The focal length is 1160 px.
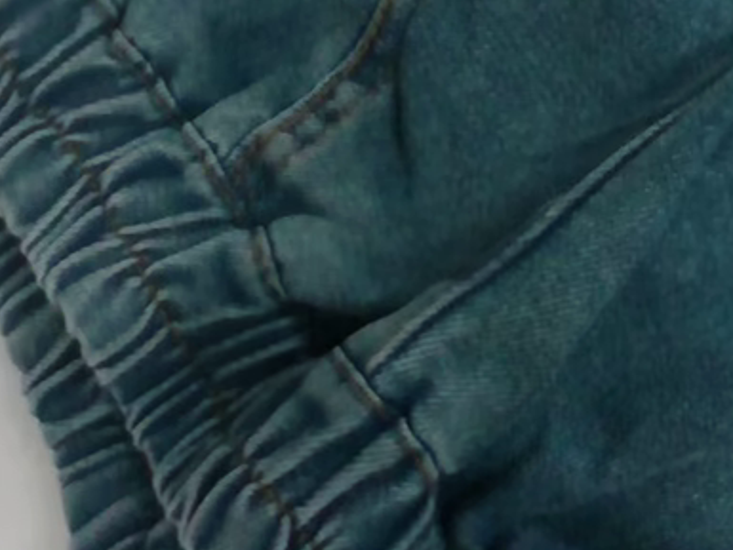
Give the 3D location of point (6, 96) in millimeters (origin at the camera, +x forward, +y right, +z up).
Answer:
(238, -74, 37)

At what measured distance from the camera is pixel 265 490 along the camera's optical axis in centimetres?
22.0

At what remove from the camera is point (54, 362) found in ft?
0.773

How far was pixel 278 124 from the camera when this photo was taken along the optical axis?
24.2 centimetres

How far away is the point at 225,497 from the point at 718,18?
0.142 meters

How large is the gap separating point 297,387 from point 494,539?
48mm

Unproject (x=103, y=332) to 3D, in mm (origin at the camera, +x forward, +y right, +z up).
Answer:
(227, -51, -11)

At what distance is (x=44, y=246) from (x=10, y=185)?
0.049 feet

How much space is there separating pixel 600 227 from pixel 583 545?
62 mm

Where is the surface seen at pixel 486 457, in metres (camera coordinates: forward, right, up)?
(0.226, 0.023, -0.035)

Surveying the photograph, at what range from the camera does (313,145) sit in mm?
241

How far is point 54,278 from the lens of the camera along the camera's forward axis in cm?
23.0

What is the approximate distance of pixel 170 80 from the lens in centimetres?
24.2

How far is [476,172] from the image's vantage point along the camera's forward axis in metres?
0.241

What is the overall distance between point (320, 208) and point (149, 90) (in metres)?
0.044

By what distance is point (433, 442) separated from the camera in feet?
0.732

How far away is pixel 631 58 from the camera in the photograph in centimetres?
24.6

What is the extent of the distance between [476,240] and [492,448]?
0.138ft
